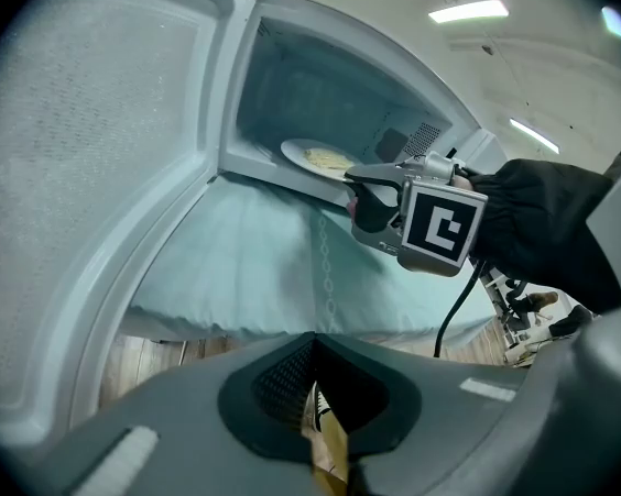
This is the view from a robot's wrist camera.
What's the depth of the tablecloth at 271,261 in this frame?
~7.0in
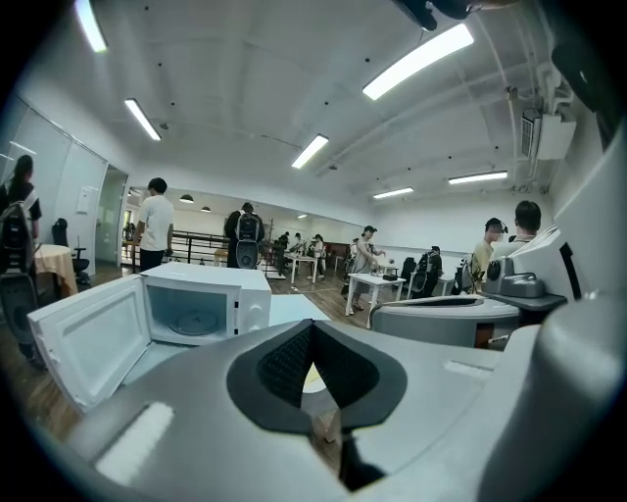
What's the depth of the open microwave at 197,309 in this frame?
~20.6in
